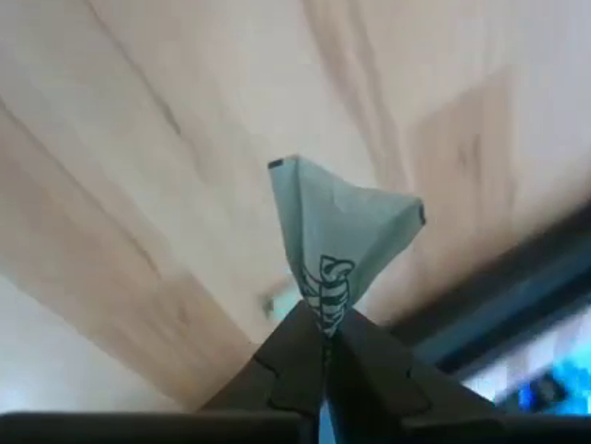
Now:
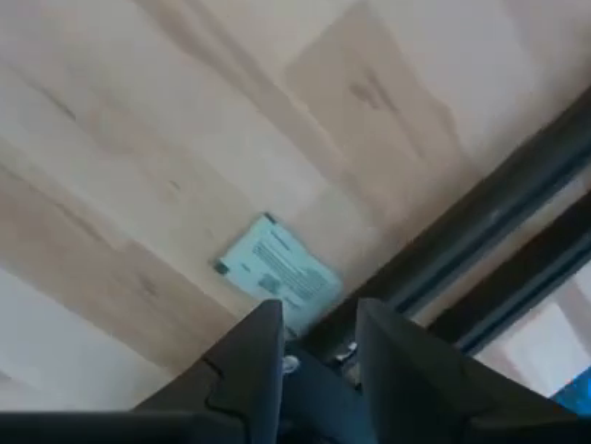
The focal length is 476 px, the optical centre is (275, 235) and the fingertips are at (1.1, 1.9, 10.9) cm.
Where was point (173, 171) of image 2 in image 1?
[261, 208]
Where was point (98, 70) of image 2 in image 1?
[228, 85]
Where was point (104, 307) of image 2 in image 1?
[128, 336]
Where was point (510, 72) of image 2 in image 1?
[572, 157]
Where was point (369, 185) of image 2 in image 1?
[421, 241]
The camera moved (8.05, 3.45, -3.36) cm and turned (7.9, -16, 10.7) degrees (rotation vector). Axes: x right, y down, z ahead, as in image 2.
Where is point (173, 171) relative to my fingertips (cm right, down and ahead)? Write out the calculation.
Match in image 1: (261, 208)
Lens distortion: small
Corrected for the turn = (261, 208) rotated by (-7.9, 16, -10.7) degrees = (397, 264)
Parallax in x = 397 - 173 = 224 px
Pixels from centre = 397 - 275 = 122 px
Depth = (focal length * move right - pixels from centre * move ahead) / parallax = (476 * 8.05 - 122 * (-3.36)) / 224 = (3831.8 - (-409.92)) / 224 = 4241.72 / 224 = 18.9 cm
Right of the camera = (x - centre x) * depth / focal length = (173 - 275) * 18.9 / 476 = -4.0 cm
Down from the camera = (y - centre y) * depth / focal length = (171 - 235) * 18.9 / 476 = -2.5 cm
Offset = (right, down, depth) - fingertips = (-4.0, -2.5, 18.9) - (1.1, 1.9, 10.9) = (-5.1, -4.4, 8.0) cm
Between the fingers? no
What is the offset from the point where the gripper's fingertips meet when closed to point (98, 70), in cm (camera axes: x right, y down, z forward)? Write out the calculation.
Match in image 1: (228, 85)
Lens distortion: small
Corrected for the turn = (228, 85) rotated by (-7.9, 16, -10.7) degrees = (340, 153)
Parallax in x = 340 - 98 = 242 px
Pixels from centre = 340 - 275 = 65 px
Depth = (focal length * move right - pixels from centre * move ahead) / parallax = (476 * 8.05 - 65 * (-3.36)) / 242 = (3831.8 - (-218.4)) / 242 = 4050.2 / 242 = 16.7 cm
Right of the camera = (x - centre x) * depth / focal length = (98 - 275) * 16.7 / 476 = -6.2 cm
Down from the camera = (y - centre y) * depth / focal length = (70 - 235) * 16.7 / 476 = -5.8 cm
Offset = (right, down, depth) - fingertips = (-6.2, -5.8, 16.7) - (1.1, 1.9, 10.9) = (-7.3, -7.7, 5.8) cm
Between the fingers? no
